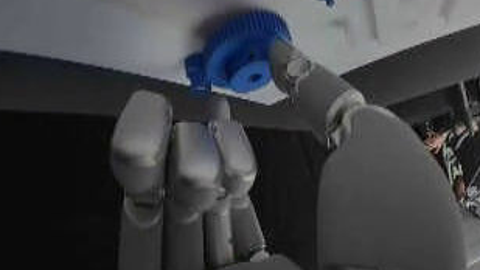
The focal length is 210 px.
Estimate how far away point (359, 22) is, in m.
0.15
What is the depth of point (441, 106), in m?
1.05
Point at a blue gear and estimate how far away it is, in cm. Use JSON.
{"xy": [236, 59], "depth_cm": 12.7}
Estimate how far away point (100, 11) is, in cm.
8.1
